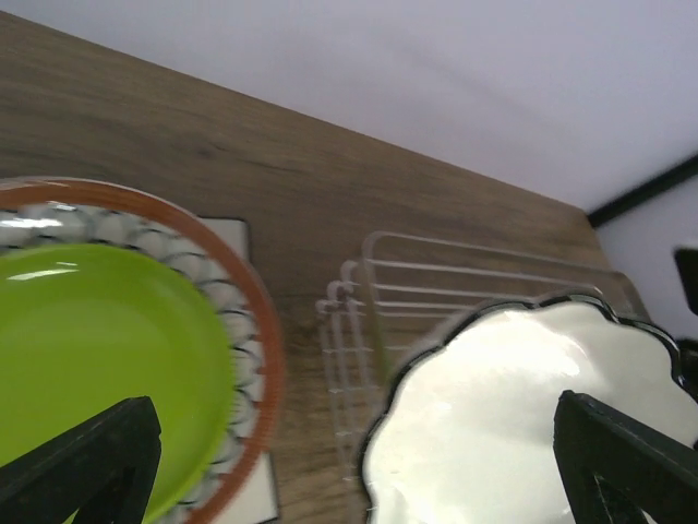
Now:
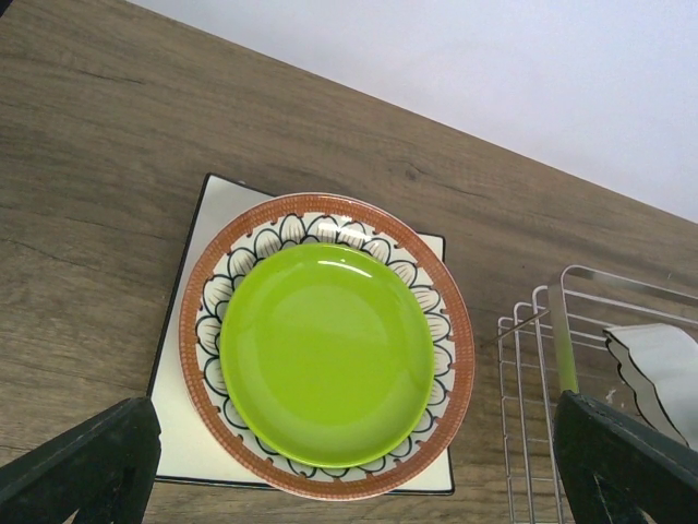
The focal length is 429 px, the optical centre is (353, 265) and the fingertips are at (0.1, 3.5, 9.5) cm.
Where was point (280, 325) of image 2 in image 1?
out of view
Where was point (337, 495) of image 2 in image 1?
out of view
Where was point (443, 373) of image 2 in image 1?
[248, 382]
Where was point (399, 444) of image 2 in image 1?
[192, 486]
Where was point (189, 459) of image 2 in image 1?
out of view
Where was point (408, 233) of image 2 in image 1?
[186, 218]
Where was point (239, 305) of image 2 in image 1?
out of view
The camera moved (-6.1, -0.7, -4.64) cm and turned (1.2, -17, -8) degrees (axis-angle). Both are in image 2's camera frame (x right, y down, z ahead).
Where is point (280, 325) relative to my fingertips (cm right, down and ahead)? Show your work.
Match in image 1: out of view, so can't triangulate
Depth ≈ 29.0 cm
Right of the camera = (x - centre x) * depth / focal length = (280 - 353) * 29.0 / 429 = -4.9 cm
Down from the camera = (y - centre y) * depth / focal length = (325 - 265) * 29.0 / 429 = 4.1 cm
From the fingertips = (right, down, depth) - fingertips = (-4.9, 4.1, 29.0) - (0.1, 3.5, 9.5) = (-5.0, 0.6, 19.5) cm
If I closed now, would that point be between the fingertips? no
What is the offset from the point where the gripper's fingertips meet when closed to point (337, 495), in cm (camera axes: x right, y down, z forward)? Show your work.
Match in image 1: out of view, so can't triangulate
Depth ≈ 24.0 cm
Right of the camera = (x - centre x) * depth / focal length = (337 - 353) * 24.0 / 429 = -0.9 cm
Down from the camera = (y - centre y) * depth / focal length = (495 - 265) * 24.0 / 429 = 12.9 cm
From the fingertips = (right, down, depth) - fingertips = (-0.9, 12.9, 24.0) - (0.1, 3.5, 9.5) = (-1.0, 9.4, 14.5) cm
If I closed now, would that point be between the fingertips? no
